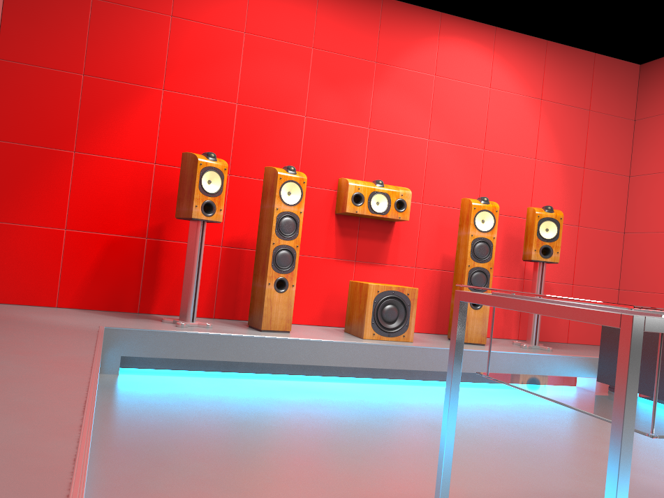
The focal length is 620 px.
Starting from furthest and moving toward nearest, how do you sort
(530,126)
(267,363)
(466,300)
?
1. (530,126)
2. (267,363)
3. (466,300)

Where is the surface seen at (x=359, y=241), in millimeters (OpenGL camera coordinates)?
(203, 57, -4616)

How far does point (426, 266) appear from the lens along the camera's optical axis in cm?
481

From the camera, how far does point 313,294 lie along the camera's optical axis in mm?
4506

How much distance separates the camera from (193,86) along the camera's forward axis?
4.21 m

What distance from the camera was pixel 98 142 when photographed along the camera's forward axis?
401 cm

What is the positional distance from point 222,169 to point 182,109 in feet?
2.36

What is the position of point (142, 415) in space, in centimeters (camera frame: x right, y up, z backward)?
(-79, -69, -258)

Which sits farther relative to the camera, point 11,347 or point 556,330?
point 556,330

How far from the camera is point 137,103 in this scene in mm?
4087

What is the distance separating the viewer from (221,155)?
427 centimetres

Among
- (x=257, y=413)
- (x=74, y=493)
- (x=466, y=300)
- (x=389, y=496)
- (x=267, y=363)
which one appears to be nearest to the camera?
(x=74, y=493)

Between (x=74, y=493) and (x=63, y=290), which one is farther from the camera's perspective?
(x=63, y=290)

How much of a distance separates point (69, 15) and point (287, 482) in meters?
3.35

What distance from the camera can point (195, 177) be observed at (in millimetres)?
3649

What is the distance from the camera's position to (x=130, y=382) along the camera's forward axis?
10.4ft

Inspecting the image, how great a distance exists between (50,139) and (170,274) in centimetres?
114

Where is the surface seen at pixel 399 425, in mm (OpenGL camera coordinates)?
(309, -814, -2852)

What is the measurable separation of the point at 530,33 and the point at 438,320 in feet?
8.16

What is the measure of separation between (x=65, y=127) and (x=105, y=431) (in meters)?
2.35

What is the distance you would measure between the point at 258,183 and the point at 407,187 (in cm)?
116

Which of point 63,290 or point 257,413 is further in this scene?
point 63,290

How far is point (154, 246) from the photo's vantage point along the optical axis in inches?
163
